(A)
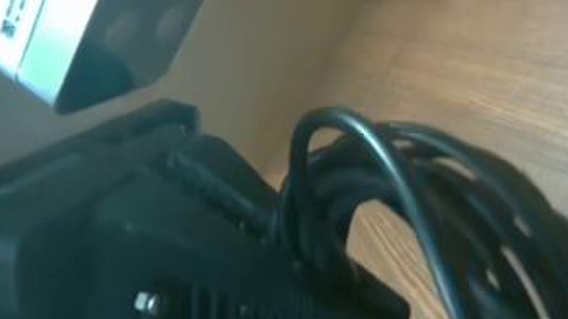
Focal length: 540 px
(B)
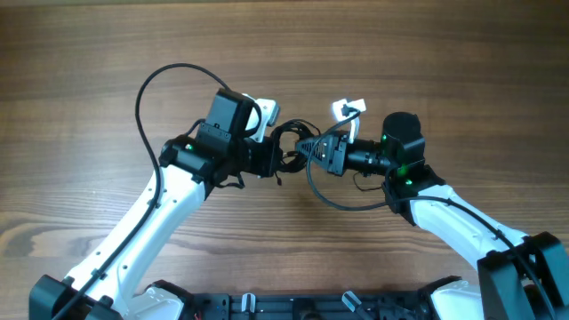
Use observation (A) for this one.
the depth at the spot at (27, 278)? 11.5 cm
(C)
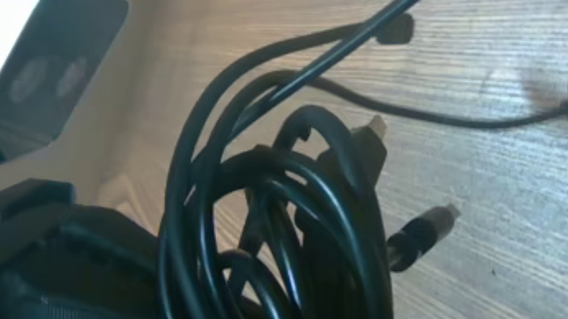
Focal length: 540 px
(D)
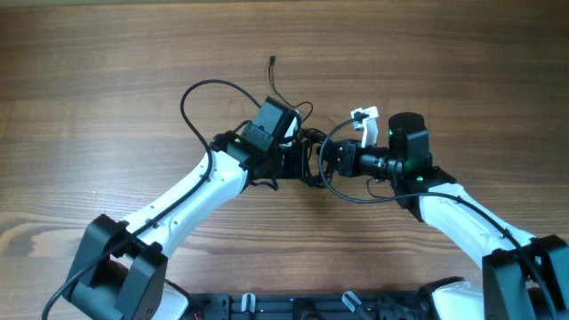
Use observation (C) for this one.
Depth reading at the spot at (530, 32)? 21.6 cm
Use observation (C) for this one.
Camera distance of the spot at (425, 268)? 23.7 cm
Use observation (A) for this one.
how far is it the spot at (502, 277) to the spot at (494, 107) 32.9 cm
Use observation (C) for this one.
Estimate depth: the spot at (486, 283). 20.7 cm
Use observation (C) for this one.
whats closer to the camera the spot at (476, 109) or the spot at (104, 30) The spot at (104, 30)
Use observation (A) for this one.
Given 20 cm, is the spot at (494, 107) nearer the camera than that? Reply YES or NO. NO
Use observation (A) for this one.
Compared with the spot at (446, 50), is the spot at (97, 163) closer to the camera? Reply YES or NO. YES
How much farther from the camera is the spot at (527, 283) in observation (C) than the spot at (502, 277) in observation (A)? 9.1 cm
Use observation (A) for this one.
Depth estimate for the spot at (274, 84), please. 84.8 cm
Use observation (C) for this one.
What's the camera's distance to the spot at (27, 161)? 82.3 cm
